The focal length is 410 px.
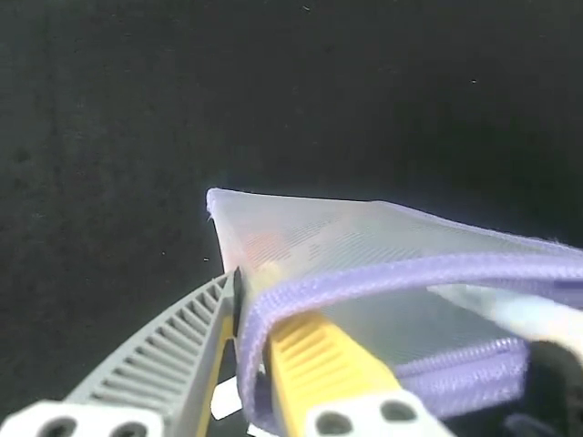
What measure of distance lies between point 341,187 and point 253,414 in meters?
0.237

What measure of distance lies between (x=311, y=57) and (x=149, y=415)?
0.325m

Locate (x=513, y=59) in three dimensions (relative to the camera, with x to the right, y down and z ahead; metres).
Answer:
(0.188, -0.135, 0.348)

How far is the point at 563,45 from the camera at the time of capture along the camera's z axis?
351mm

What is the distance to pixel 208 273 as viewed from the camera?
312 mm

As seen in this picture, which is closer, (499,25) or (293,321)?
(293,321)

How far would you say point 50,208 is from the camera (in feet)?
1.046

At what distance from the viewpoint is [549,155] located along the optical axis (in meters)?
0.333

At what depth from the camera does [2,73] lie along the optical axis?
339 millimetres

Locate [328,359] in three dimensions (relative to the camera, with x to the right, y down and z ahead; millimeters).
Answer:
(8, 31, 91)

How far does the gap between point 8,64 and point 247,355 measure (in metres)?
0.364

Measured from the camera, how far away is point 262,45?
346 millimetres

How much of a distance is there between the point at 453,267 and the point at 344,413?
57mm

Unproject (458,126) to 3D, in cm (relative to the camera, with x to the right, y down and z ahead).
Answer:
(13.7, -7.6, 33.7)

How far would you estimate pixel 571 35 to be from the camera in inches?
13.90

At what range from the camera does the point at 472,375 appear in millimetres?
136

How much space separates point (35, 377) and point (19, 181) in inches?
5.84

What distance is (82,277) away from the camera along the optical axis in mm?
309

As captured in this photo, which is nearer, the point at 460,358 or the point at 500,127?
the point at 460,358

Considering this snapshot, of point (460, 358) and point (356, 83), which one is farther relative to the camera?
point (356, 83)

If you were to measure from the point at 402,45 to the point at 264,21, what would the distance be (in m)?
0.118
